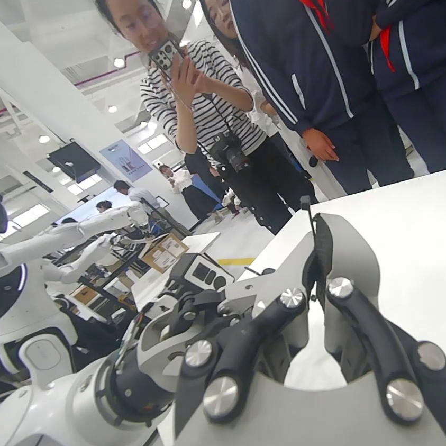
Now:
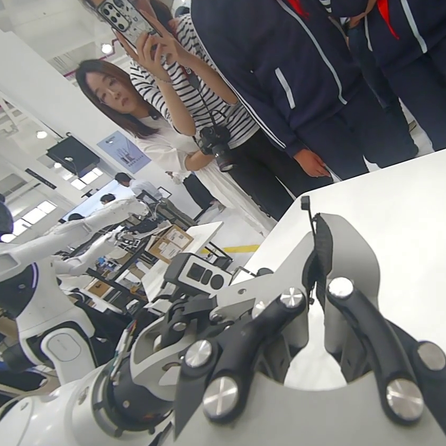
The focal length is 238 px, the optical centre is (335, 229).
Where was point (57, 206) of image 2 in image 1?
[51, 209]
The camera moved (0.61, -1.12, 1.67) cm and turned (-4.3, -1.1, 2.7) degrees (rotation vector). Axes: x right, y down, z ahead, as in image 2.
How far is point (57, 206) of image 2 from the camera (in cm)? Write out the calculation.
In image 1: (51, 209)
Lens distortion: small
Without the rotation = (51, 209) rotated by (4.3, 1.1, -2.7) degrees = (59, 205)
Disparity in x = 59 - 57 = 2 px, too small to triangulate
Depth by eye ≈ 312.2 cm
